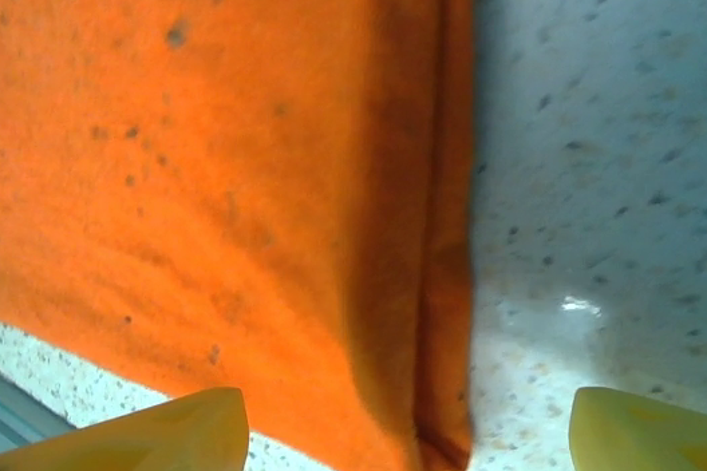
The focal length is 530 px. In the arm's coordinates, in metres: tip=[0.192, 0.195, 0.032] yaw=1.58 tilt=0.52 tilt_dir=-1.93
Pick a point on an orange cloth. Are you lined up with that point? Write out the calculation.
Orange cloth: pixel (220, 82)
Going straight down, the gripper lands at: (454, 356)
Gap right in the image ~ -0.056 m
Gap up in the image ~ 0.057 m
Image right, in the arm's axes = (cos(yaw), sin(yaw)) = (cos(1.58), sin(1.58)) = (-0.009, 1.000)
Image up, in the arm's axes = (-sin(yaw), cos(yaw)) = (-1.000, -0.009)
Move = gap right * image right + gap up * image up = -0.056 * (-0.009, 1.000) + 0.057 * (-1.000, -0.009) = (-0.056, -0.057) m
New position = tip + move = (0.192, 0.195) + (-0.056, -0.057) = (0.136, 0.138) m
Length of the move = sqrt((-0.056)**2 + (-0.057)**2) = 0.080 m
Lined up (within 0.02 m)? 0.080 >= 0.02, so no
